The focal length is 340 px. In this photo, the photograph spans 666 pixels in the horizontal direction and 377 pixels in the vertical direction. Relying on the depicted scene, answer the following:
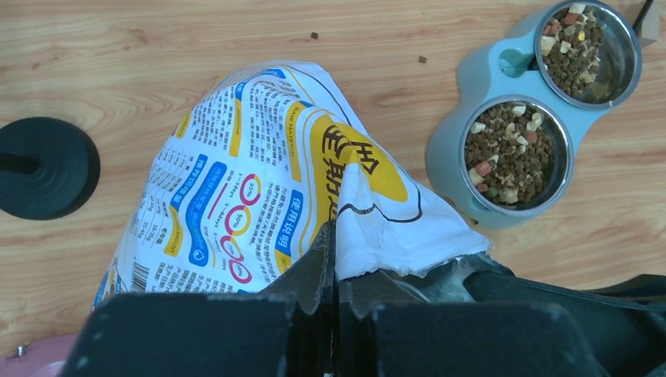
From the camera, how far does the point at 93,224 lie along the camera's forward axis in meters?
0.365

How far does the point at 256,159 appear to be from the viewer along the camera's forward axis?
0.185 meters

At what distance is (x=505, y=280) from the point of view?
188 mm

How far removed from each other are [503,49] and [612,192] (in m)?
0.241

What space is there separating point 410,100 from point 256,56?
0.625ft

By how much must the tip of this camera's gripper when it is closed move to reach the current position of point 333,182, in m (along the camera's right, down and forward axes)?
(-0.001, -0.022, 0.003)

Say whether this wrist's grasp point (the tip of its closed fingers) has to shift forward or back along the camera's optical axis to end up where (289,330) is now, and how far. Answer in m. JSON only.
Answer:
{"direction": "back", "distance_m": 0.117}

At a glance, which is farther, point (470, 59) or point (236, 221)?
point (470, 59)

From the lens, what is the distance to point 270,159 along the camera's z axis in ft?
0.594

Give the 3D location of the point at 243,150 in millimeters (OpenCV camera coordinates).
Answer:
(-54, -23, 189)

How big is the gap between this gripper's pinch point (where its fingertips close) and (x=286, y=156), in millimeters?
51

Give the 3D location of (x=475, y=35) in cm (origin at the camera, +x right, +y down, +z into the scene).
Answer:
(17.4, -19.9, 42.8)

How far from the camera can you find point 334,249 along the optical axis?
111mm

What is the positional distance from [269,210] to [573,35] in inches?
16.65

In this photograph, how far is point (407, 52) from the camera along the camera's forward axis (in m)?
0.417

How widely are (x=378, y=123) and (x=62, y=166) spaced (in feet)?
1.130

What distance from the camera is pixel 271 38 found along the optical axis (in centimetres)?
40.0

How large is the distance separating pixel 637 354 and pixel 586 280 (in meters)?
0.297

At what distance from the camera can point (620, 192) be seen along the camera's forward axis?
0.435 meters

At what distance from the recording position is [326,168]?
0.156m

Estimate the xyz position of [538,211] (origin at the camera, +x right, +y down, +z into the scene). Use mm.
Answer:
(215, 21, 363)

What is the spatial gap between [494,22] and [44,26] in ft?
1.744

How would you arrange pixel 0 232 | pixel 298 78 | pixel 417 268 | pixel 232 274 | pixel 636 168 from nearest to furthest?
pixel 417 268 → pixel 232 274 → pixel 298 78 → pixel 0 232 → pixel 636 168

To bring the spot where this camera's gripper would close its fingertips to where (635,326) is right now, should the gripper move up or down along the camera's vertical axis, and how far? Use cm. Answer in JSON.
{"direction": "down", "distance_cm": 5.2}

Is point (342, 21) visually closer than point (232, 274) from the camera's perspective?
No

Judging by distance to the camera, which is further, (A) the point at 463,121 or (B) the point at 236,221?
(A) the point at 463,121

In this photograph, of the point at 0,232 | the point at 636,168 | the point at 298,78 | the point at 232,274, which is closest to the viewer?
the point at 232,274
